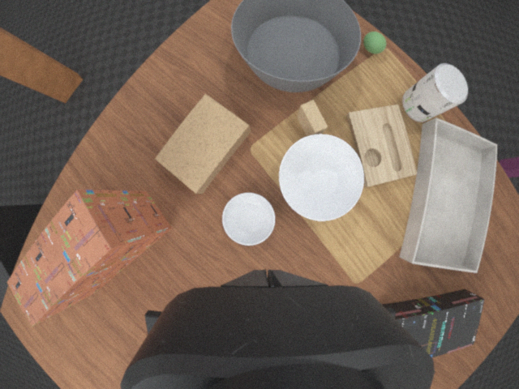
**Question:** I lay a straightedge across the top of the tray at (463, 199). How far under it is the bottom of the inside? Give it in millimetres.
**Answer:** 44

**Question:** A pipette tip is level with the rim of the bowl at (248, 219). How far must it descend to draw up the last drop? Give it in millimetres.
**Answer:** 18

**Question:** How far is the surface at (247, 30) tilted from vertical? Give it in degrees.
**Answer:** 13

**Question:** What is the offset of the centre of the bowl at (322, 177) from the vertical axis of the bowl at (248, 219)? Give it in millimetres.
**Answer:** 126

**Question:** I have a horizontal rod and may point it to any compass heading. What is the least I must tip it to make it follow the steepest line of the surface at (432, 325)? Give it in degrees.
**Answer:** 0

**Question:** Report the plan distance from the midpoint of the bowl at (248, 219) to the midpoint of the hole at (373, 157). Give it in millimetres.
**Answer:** 225

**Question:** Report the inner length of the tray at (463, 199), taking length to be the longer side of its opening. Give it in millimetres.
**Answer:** 238

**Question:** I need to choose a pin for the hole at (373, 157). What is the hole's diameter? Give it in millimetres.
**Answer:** 31

